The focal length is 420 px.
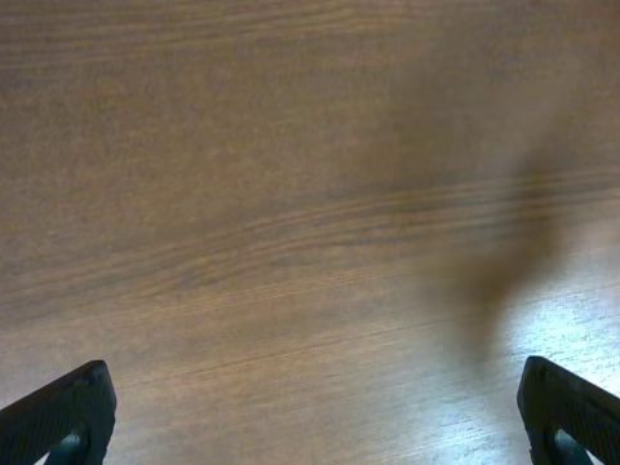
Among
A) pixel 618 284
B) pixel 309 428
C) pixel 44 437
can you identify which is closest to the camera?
pixel 44 437

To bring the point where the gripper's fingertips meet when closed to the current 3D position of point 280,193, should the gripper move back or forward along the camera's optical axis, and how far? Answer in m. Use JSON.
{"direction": "forward", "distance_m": 0.221}

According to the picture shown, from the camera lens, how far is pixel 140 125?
11.90 inches

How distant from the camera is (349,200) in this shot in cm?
32.3

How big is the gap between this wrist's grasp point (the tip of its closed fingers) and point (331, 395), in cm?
24.8

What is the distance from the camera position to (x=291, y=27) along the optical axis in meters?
0.314

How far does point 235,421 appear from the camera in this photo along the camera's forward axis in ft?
1.035

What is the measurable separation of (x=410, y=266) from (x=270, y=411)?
0.155 meters

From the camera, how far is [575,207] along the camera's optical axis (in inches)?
13.68

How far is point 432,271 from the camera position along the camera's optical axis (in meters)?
0.333

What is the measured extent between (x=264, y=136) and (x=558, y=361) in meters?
0.308

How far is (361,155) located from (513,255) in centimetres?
15.2

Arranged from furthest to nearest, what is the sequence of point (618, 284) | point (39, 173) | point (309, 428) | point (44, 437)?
point (618, 284) → point (309, 428) → point (39, 173) → point (44, 437)

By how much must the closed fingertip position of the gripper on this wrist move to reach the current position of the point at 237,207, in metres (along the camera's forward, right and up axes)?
(0.217, -0.055, 0.053)

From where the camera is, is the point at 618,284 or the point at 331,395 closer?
the point at 331,395

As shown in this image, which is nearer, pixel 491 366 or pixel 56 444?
pixel 56 444

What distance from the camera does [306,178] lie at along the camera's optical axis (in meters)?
0.318

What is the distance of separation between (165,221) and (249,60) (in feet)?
0.439

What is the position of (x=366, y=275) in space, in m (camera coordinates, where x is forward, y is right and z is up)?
(0.326, 0.044, -0.034)

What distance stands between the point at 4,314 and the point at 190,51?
0.227 m

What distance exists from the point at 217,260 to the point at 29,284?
13.0cm

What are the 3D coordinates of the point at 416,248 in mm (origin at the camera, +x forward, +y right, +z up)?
(330, 84, -13)

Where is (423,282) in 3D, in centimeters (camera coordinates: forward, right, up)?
(33.2, 9.0, -4.0)

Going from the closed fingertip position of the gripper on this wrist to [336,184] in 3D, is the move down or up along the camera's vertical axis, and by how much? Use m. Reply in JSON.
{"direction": "up", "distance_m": 0.071}

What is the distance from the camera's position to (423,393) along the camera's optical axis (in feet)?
1.096

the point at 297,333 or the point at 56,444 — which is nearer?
the point at 56,444

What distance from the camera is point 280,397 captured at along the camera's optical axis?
0.320m
